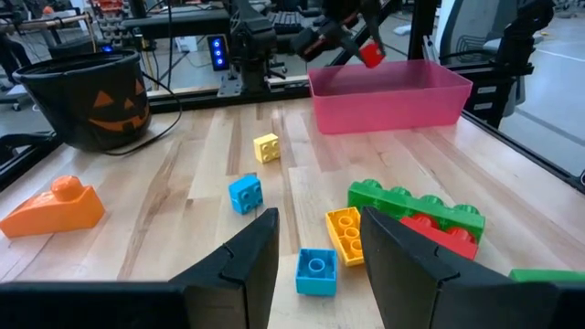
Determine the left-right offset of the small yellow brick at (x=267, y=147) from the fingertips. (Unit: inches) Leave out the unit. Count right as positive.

-2.0

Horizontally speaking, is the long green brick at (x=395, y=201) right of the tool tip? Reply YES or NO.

YES

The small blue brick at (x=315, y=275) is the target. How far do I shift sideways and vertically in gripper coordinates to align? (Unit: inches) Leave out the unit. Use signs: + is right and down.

[0.2, 4.1]

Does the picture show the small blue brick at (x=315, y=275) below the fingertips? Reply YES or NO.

YES

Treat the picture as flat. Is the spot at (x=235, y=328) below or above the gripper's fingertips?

below

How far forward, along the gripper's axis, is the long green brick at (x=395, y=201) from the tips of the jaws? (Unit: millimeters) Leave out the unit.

161

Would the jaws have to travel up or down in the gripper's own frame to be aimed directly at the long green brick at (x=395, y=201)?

down

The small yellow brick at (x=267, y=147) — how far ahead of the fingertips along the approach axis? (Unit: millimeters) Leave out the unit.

309

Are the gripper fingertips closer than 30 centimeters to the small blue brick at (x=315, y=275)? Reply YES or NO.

YES

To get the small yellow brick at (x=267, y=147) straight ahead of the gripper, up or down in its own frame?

down

